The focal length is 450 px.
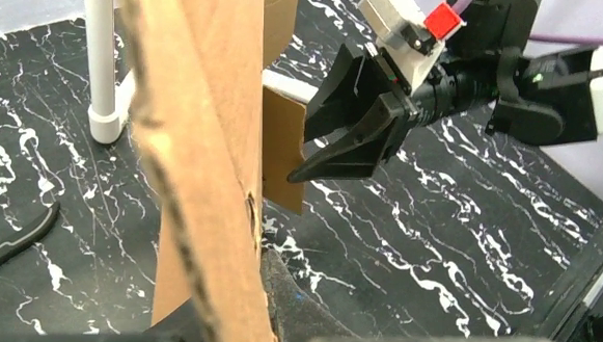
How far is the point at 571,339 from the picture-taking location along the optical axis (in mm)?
556

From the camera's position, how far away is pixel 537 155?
768mm

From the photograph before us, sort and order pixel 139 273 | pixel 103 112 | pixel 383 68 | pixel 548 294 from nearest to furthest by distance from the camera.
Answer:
pixel 383 68 < pixel 139 273 < pixel 103 112 < pixel 548 294

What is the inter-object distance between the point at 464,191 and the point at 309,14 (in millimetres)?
416

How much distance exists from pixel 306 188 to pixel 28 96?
36.5cm

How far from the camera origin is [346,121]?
1.415ft

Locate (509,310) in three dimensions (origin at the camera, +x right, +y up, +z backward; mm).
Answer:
(252, -170, -556)

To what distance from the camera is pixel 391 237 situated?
22.47 inches

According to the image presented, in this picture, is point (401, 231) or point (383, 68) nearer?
point (383, 68)

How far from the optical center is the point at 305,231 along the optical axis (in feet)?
1.76

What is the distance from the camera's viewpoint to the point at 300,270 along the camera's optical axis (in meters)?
0.50

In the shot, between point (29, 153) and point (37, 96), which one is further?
point (37, 96)

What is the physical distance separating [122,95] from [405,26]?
14.27 inches

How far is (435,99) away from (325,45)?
0.42m

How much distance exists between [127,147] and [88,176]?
0.06 m

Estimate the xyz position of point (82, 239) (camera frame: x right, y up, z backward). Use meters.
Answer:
(-0.227, -0.071, -0.443)

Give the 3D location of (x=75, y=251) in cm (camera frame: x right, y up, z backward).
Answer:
(-23.0, -8.1, -43.4)

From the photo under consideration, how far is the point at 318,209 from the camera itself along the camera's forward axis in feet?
1.84

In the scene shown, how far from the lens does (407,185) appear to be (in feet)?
2.09

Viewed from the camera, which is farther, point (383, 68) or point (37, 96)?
point (37, 96)

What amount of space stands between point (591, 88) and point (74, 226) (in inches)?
18.94

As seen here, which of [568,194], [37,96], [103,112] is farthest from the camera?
[568,194]

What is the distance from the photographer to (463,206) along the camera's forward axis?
643 mm
